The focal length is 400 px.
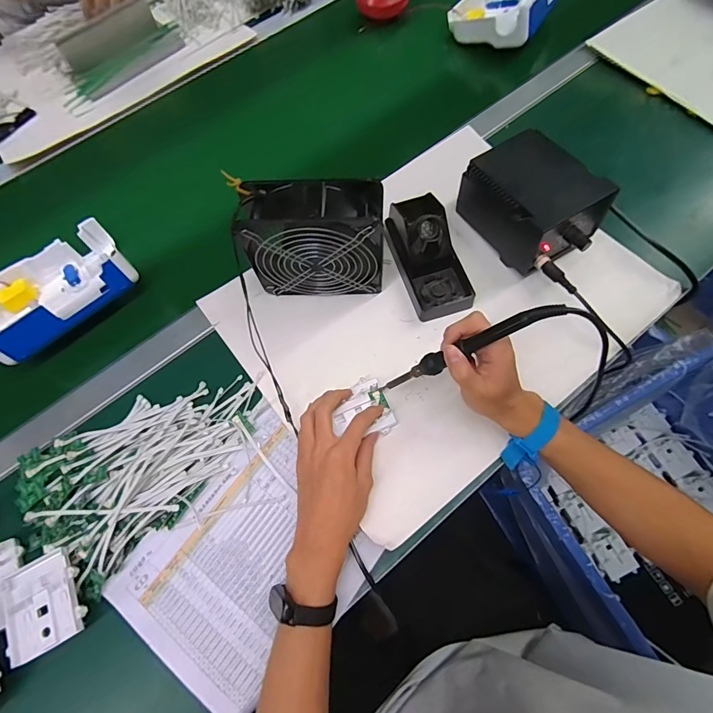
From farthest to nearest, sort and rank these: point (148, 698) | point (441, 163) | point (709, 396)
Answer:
point (709, 396)
point (441, 163)
point (148, 698)

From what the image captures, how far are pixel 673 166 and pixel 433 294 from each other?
1.328ft

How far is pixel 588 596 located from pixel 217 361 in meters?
0.56

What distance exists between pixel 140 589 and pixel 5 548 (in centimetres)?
14.7

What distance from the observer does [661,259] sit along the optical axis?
488 mm

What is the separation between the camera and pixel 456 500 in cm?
42.6

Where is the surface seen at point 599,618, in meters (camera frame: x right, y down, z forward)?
(0.310, 0.334, 0.512)

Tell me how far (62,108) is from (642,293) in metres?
0.92

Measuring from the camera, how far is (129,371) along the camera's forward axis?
55.6 cm

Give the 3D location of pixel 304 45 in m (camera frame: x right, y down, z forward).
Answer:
(-0.086, -0.516, 0.665)

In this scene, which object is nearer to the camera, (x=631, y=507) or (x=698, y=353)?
(x=631, y=507)

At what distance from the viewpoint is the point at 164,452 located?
430 millimetres

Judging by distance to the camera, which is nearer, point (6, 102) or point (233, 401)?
point (233, 401)

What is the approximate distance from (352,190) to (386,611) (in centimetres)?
60.1

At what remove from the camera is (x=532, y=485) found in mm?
573

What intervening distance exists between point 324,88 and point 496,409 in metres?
0.63

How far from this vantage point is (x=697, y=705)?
283 mm

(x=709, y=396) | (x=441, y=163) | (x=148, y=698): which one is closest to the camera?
(x=148, y=698)

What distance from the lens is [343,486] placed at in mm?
382

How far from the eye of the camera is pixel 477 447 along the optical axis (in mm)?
440

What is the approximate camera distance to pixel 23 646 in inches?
14.57

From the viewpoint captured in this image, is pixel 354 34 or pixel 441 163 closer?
pixel 441 163

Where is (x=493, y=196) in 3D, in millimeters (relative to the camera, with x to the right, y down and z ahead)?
(166, -194, 484)
